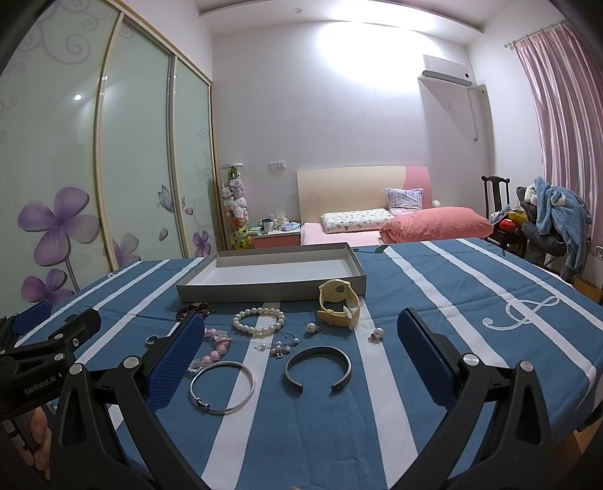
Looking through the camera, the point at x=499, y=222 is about 163.3 centimeters away.
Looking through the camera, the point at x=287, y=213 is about 245.7 centimeters away.
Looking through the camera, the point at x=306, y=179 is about 232.1 centimeters away.
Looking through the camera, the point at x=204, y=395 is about 18.0 centimeters away.
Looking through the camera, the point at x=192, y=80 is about 165.3 centimeters away.
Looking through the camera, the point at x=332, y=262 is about 51.3 centimeters away.
